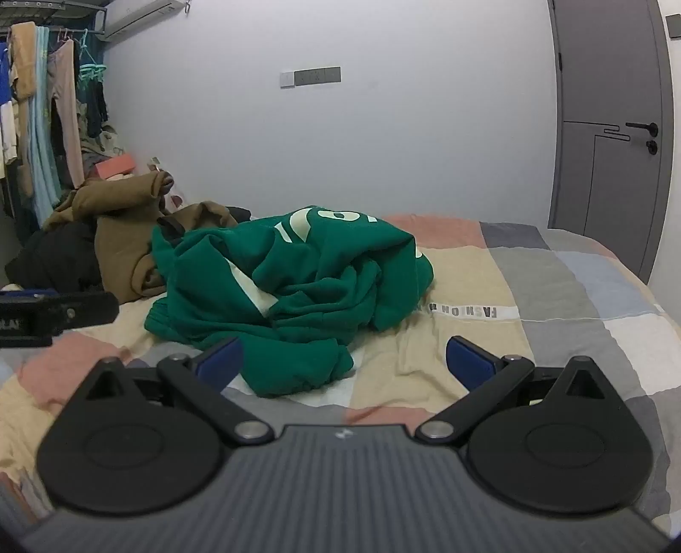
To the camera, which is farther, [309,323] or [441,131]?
[441,131]

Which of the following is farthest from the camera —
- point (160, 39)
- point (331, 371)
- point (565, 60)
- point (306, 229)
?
point (160, 39)

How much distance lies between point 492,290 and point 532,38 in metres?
1.75

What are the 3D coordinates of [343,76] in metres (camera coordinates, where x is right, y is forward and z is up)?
(-0.018, 1.477, 1.003)

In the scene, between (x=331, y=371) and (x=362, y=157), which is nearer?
(x=331, y=371)

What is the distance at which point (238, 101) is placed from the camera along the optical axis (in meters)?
1.57

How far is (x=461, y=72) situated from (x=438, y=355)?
1615 millimetres

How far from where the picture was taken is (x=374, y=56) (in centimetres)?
141.6

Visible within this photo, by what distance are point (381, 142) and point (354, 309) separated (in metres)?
1.42

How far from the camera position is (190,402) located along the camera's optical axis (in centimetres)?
6.6

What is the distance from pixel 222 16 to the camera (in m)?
1.34

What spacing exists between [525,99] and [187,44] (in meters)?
2.03

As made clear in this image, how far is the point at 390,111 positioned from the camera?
1.54m

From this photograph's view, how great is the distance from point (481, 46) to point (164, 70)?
1.91 meters

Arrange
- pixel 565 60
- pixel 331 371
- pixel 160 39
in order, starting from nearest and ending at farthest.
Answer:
1. pixel 331 371
2. pixel 565 60
3. pixel 160 39

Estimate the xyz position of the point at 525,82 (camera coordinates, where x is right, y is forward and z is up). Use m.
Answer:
(1.017, 1.370, 1.041)

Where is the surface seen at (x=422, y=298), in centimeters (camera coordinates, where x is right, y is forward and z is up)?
(12.7, 52.5, -5.6)

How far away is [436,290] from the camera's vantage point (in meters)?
0.54

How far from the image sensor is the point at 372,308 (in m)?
0.42

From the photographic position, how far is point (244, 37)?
139.7cm

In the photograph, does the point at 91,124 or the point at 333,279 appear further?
the point at 91,124

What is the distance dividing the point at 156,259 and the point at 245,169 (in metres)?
1.31

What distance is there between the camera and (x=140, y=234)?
585 millimetres
